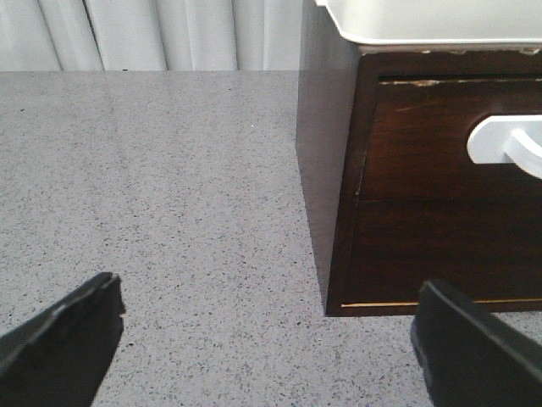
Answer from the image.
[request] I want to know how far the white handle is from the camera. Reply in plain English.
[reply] Estimated at 9.1 inches.
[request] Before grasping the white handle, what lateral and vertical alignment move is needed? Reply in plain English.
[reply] You'd go 5.1 inches right and 0.6 inches up.
